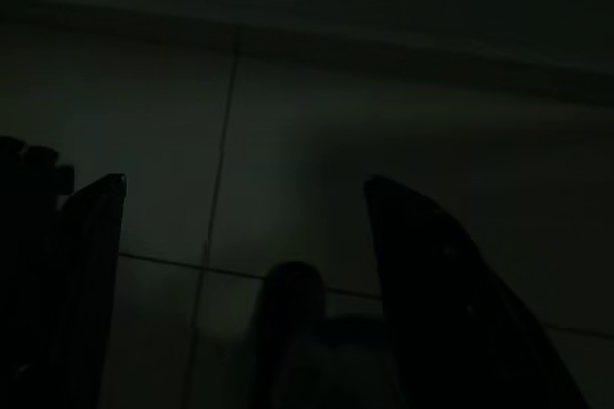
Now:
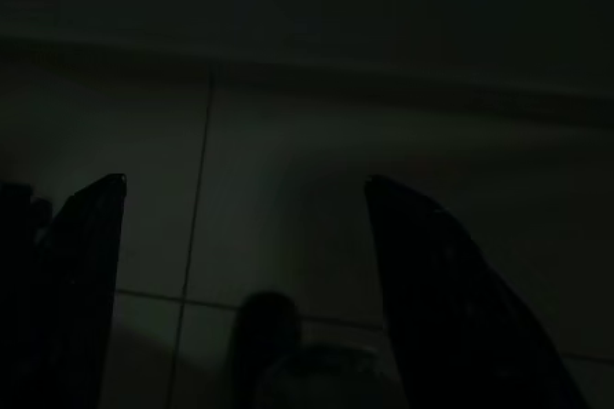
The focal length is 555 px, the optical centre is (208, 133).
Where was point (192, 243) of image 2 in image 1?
[214, 212]
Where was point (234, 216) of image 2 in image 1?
[258, 187]
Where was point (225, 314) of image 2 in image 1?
[250, 283]
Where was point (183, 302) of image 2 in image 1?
[205, 270]
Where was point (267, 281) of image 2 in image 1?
[290, 252]
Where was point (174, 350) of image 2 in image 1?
[195, 318]
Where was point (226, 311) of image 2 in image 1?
[251, 280]
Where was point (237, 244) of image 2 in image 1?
[260, 214]
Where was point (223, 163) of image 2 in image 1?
[247, 133]
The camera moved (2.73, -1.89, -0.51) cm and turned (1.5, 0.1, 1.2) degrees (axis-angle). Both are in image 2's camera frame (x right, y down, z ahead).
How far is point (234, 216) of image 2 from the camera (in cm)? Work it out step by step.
Match in image 1: (258, 187)
Lens distortion: small
Without the rotation = (258, 187) rotated by (-1.5, -0.1, -1.2) degrees = (258, 201)
Disparity in x = 258 − 234 = 24 px
Pixels from centre = 258 − 208 = 50 px
Depth = (focal length × move right − pixels from centre × move ahead) ÷ disparity = (555 × 2.73 − 50 × (-0.51)) ÷ 24 = (1515.15 − (-25.5)) ÷ 24 = 1540.65 ÷ 24 = 64.2 cm
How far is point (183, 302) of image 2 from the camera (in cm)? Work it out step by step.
Match in image 1: (205, 270)
Lens distortion: small
Without the rotation = (205, 270) rotated by (-1.5, -0.1, -1.2) degrees = (207, 286)
Disparity in x = 207 − 183 = 24 px
Pixels from centre = 207 − 208 = -1 px
Depth = (focal length × move right − pixels from centre × move ahead) ÷ disparity = (555 × 2.73 − (-1) × (-0.51)) ÷ 24 = (1515.15 − 0.51) ÷ 24 = 1514.64 ÷ 24 = 63.1 cm
